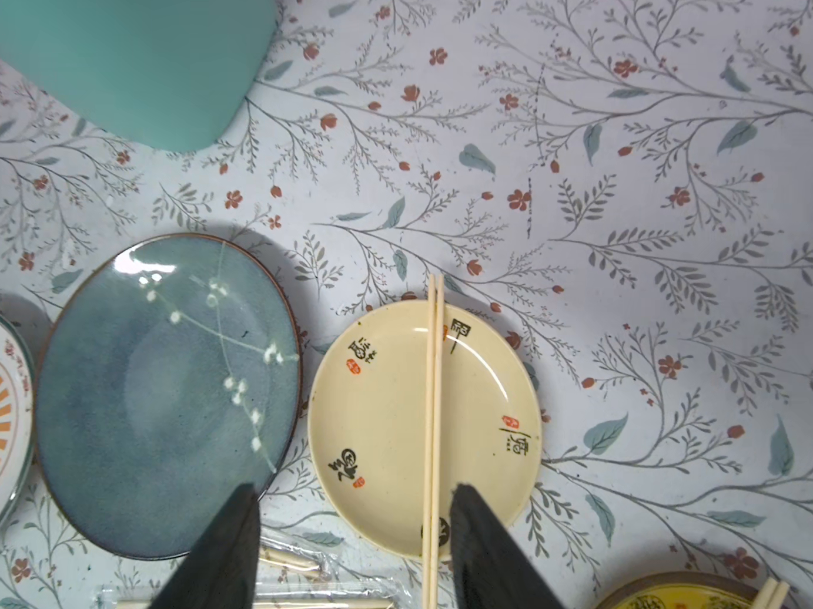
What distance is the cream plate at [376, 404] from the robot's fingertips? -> 7.5 inches
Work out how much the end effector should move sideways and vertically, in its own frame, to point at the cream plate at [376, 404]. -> right by 0.5 inches and down by 4.3 inches
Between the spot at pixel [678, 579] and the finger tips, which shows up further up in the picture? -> the finger tips
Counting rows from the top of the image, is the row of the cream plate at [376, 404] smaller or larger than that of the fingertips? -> smaller
